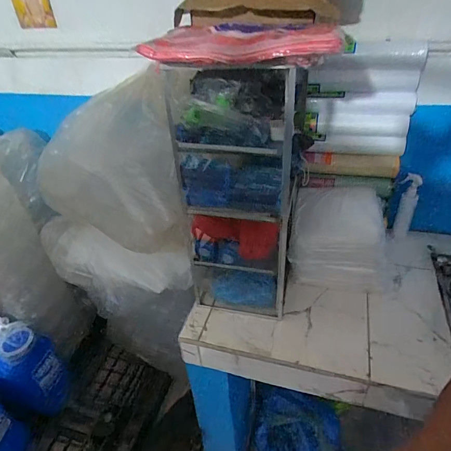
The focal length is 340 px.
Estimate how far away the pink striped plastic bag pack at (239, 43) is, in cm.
58.2
